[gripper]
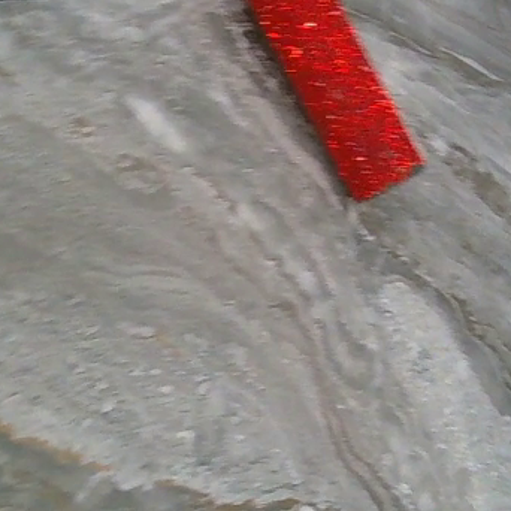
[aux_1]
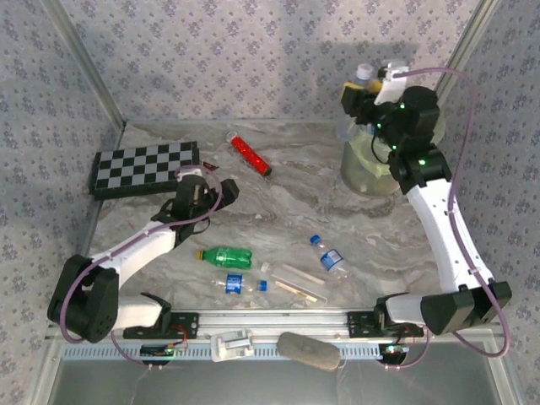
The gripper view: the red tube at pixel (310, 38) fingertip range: 22.8cm
